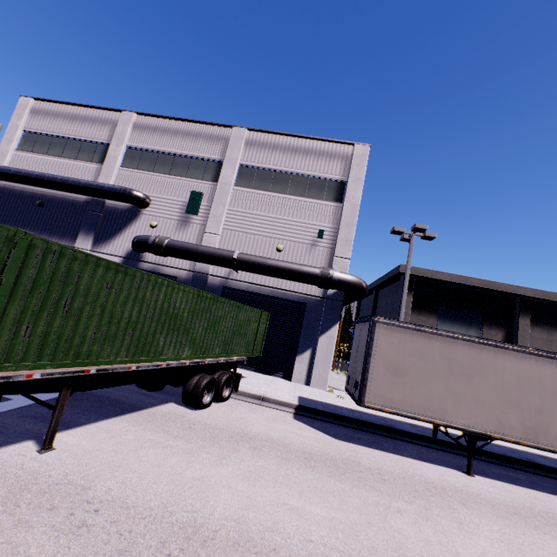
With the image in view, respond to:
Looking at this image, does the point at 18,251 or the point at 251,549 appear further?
the point at 18,251

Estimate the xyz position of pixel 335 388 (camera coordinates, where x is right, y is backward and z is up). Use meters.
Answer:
(3.51, -17.14, -6.78)

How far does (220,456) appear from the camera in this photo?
6.20 meters

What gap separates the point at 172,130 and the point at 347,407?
19938 millimetres

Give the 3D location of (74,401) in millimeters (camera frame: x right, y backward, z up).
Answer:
(-5425, -7402, -3273)

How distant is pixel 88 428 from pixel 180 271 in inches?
457

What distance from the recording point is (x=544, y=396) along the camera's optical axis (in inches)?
327

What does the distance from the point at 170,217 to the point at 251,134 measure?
7618 millimetres

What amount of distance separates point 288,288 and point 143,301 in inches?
413

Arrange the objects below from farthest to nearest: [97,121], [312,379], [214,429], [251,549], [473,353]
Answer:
[97,121] → [312,379] → [473,353] → [214,429] → [251,549]

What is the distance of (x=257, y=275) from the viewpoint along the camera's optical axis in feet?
54.6

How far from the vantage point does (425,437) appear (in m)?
10.4

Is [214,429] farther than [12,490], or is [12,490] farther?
[214,429]

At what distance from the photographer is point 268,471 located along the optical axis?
237 inches

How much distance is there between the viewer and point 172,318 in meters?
7.59

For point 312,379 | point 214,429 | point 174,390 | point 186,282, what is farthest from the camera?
point 186,282

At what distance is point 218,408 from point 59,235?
16632 mm

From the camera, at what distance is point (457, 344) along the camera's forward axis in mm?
8734

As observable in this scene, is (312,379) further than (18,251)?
Yes

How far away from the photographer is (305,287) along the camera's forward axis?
1630 cm

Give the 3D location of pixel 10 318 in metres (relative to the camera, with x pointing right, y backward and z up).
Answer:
(-4.10, -4.25, -0.60)

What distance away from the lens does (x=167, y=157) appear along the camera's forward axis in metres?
18.7

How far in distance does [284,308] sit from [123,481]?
12247 millimetres
